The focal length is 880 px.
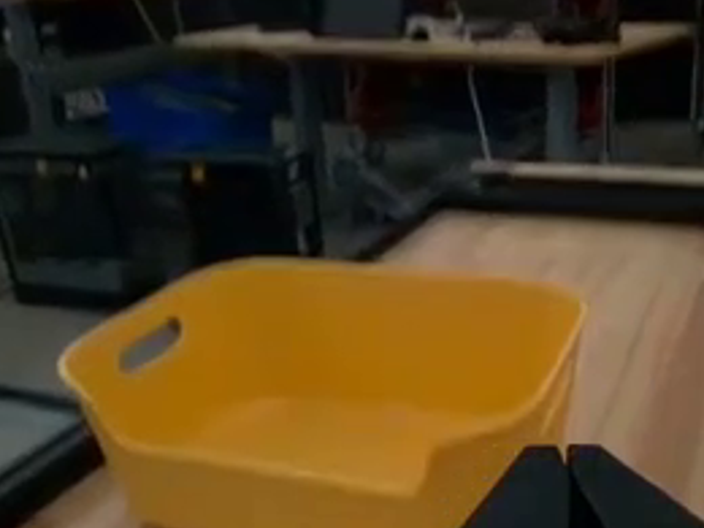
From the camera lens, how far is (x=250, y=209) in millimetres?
2562

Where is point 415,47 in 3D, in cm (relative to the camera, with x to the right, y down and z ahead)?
(20.0, -64.8, 270.0)

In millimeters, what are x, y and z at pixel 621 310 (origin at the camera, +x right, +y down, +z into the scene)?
(177, 30, 560)

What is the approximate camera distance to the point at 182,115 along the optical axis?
11.359 feet

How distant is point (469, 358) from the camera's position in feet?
1.395

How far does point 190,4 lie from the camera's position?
13.494 ft

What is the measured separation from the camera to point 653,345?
1.665ft

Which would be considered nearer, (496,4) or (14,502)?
(14,502)

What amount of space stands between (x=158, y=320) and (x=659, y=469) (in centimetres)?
24.3

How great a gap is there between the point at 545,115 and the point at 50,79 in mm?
1808

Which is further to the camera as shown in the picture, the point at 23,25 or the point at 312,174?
the point at 23,25

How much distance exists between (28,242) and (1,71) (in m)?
1.073

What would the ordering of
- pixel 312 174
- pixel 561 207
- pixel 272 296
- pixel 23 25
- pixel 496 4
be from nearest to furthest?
pixel 272 296 < pixel 561 207 < pixel 312 174 < pixel 496 4 < pixel 23 25

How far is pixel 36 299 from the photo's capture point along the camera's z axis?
288.1cm

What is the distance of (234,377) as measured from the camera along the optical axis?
1.504 feet

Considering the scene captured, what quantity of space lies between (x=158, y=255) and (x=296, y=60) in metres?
0.953

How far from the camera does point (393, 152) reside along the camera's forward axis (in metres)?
3.597

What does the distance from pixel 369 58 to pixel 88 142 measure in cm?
88.2

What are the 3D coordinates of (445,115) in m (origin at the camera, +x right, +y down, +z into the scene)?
(0.354, -0.547, 3.287)

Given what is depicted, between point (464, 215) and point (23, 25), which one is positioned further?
point (23, 25)

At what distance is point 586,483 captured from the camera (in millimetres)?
87

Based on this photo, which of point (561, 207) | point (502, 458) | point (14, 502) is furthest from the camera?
point (561, 207)

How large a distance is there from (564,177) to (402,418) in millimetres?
442
